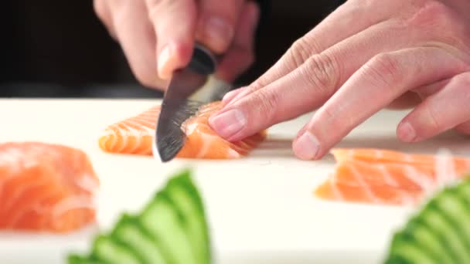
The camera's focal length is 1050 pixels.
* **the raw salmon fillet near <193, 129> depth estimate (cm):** 48.4
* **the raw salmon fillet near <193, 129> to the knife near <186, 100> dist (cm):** 5.5
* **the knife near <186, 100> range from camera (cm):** 53.7
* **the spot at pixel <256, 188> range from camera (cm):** 43.2
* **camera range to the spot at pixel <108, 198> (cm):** 41.6
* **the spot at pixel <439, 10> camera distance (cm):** 53.8
